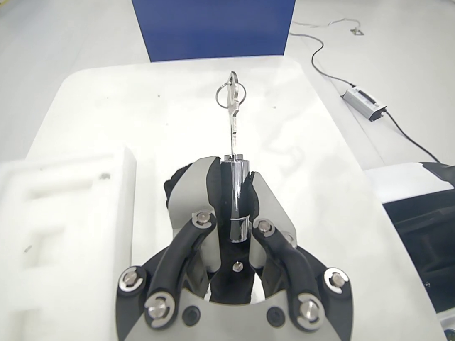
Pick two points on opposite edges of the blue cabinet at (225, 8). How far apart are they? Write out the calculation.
Actual span ≈ 40.1 cm
Opposite edges: (133, 8), (293, 8)
Span in the image = 293 − 133 = 160 px
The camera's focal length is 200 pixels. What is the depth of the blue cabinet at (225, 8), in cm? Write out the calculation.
Distance = focal length × actual span ÷ span in the image = 200 × 40.1 ÷ 160 = 50.1 cm
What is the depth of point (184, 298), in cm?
6.4
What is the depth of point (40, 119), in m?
1.21
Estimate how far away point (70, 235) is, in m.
0.24
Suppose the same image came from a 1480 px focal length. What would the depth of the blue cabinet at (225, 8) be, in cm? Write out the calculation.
Distance = focal length × actual span ÷ span in the image = 1480 × 40.1 ÷ 160 = 370.9 cm
